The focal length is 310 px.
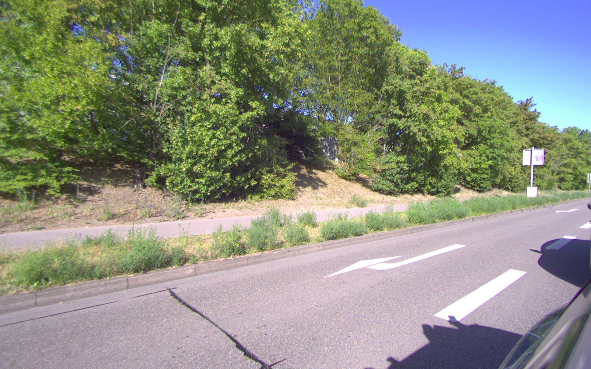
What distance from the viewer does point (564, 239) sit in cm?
841

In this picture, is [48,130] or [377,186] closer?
[48,130]

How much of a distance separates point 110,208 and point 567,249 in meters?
11.3

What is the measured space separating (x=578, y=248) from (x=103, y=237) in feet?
34.1

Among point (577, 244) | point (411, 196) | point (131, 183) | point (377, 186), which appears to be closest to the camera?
point (577, 244)

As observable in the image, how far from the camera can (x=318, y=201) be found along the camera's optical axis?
1351cm

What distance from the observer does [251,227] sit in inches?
299

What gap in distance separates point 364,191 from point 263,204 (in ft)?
25.3

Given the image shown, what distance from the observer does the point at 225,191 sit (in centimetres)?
1100

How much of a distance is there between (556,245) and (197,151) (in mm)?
10149

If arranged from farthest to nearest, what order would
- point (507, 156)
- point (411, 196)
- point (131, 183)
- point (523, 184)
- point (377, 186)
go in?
point (523, 184) → point (507, 156) → point (411, 196) → point (377, 186) → point (131, 183)

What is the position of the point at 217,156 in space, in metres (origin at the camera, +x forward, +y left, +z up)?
(10.48, 2.54, 0.83)

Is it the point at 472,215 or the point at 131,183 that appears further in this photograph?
the point at 472,215

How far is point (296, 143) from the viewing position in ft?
57.9

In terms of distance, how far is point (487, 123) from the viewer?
2556cm

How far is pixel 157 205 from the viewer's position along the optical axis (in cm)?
954

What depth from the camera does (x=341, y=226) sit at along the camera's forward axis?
25.1ft

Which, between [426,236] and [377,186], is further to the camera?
[377,186]

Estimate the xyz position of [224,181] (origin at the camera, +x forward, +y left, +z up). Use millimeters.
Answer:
(10746, 2360, -20)

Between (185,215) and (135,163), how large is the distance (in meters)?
4.10

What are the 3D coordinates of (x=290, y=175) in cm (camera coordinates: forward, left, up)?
(1382, 3, 24)

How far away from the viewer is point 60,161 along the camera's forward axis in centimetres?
965

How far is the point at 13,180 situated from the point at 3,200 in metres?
0.51
